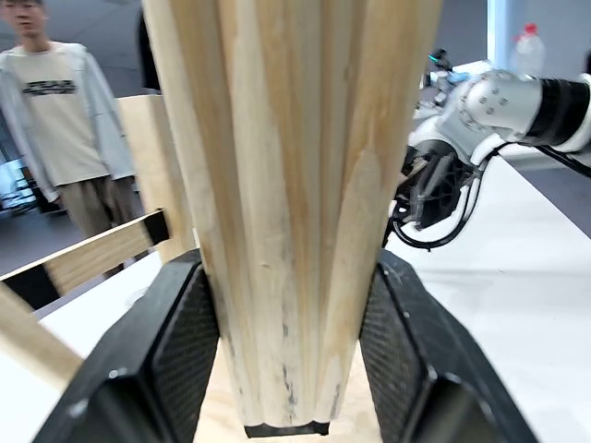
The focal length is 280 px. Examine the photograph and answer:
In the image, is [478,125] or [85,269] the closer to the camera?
[85,269]

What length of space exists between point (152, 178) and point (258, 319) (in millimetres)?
217

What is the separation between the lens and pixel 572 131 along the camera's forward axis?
278 mm

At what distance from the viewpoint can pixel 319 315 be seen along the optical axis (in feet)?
0.268

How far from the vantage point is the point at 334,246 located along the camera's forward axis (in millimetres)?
71

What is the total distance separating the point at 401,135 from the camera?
2.47 inches

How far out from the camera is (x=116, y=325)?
0.062m

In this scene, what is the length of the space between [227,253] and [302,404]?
7.0 centimetres

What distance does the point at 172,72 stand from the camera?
57 mm

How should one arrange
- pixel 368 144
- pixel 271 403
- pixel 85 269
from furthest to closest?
pixel 85 269, pixel 271 403, pixel 368 144

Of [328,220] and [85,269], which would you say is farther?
[85,269]

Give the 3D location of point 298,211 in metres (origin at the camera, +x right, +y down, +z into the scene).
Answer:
(0.001, -0.006, 0.065)

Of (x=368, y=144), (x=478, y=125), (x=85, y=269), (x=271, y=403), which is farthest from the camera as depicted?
(x=478, y=125)

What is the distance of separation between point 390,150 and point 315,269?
0.034m

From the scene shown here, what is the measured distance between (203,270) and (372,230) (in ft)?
0.146

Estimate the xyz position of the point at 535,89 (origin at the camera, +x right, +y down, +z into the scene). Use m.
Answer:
(0.231, -0.142, 0.267)

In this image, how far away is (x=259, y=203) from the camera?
6.4cm

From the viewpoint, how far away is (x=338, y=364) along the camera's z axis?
0.092m

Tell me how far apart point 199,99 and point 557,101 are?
1.179 feet

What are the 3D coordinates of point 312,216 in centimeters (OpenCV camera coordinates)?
(0.4, -0.5, 6.6)

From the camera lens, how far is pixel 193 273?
0.069 meters

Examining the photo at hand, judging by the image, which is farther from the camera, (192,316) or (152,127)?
(152,127)

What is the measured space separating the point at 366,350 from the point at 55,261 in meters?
0.211
